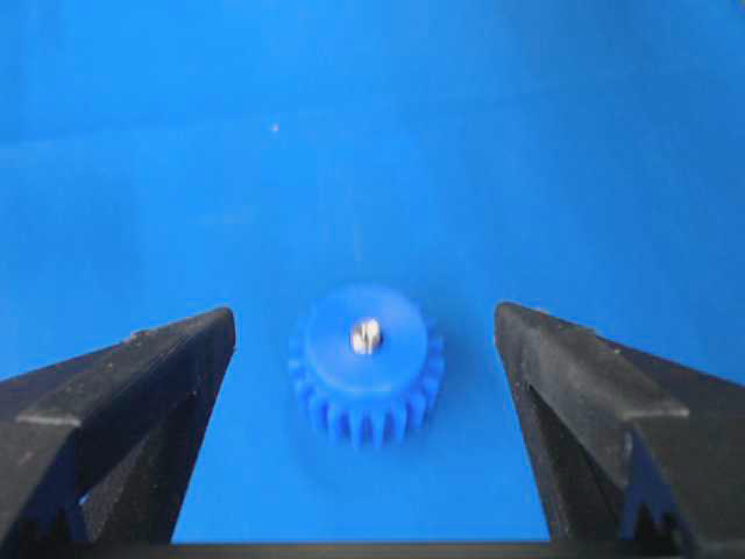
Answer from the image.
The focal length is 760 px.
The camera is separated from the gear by 29 cm.
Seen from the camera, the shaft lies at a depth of 29 cm.
